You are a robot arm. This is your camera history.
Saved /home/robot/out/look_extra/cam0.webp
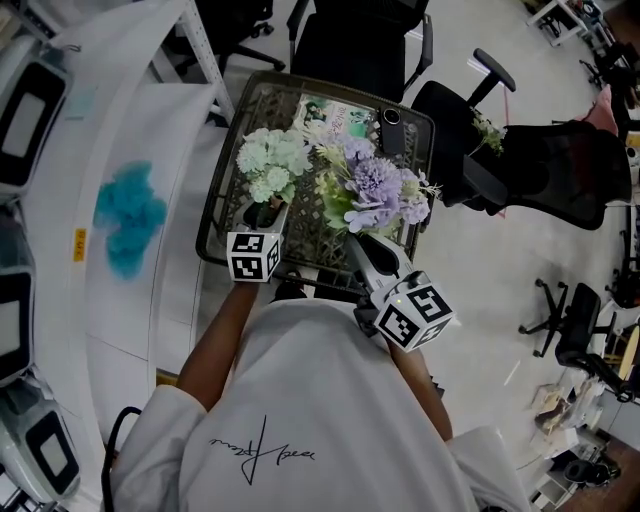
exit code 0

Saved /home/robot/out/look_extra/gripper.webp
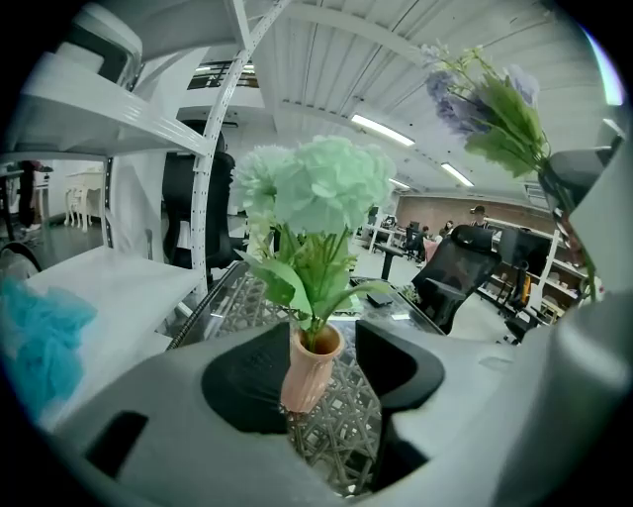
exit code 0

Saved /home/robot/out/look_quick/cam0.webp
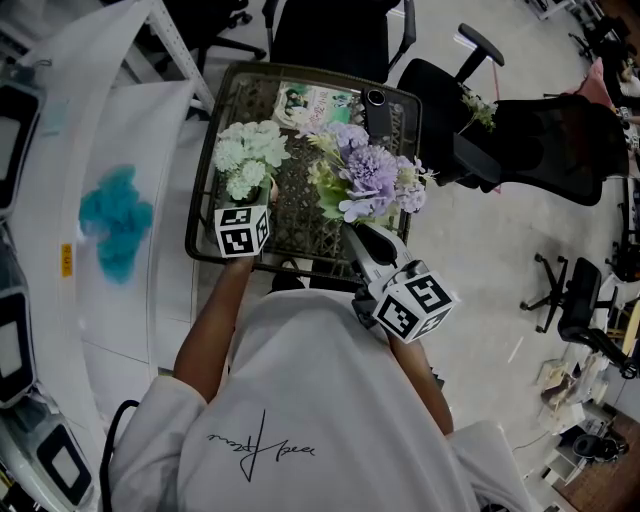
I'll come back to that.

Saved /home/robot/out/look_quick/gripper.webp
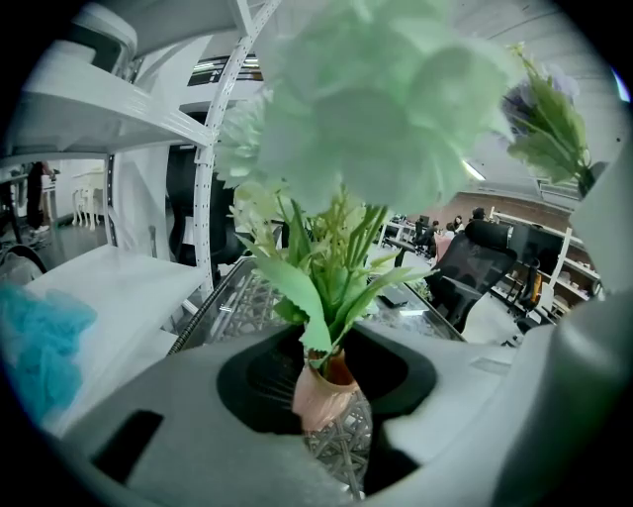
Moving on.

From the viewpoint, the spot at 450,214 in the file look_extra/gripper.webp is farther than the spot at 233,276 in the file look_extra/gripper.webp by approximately 2988 millimeters.
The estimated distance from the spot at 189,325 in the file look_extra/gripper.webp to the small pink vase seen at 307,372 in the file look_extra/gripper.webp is 255 millimeters.
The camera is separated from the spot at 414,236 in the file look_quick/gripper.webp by 3744 millimeters.
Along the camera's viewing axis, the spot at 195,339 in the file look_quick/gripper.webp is 188 millimeters out.
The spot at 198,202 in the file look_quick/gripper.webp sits 362 millimeters from the camera.
